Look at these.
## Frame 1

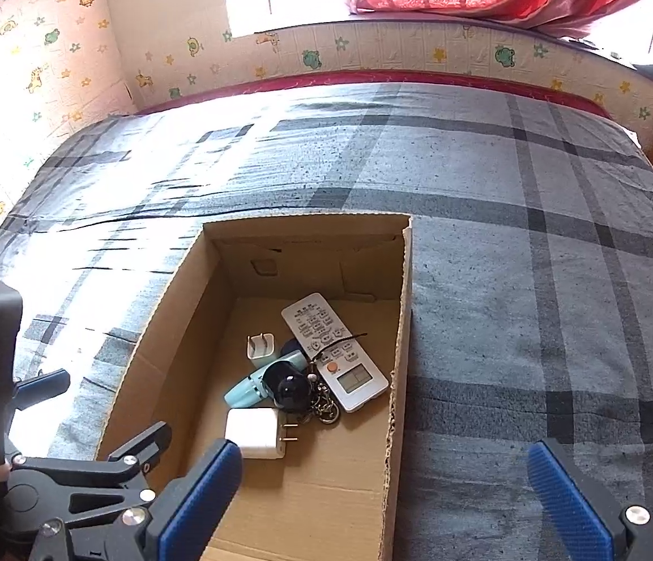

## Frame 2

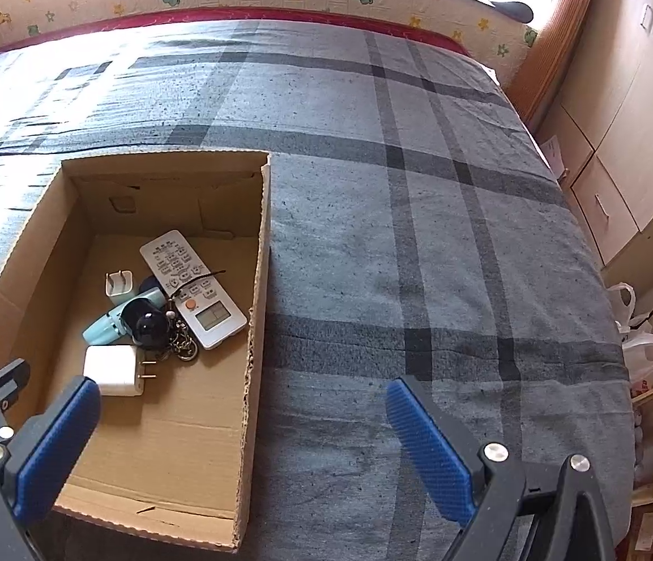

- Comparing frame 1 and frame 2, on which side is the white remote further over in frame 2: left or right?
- Left
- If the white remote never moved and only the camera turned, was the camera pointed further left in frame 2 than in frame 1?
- No
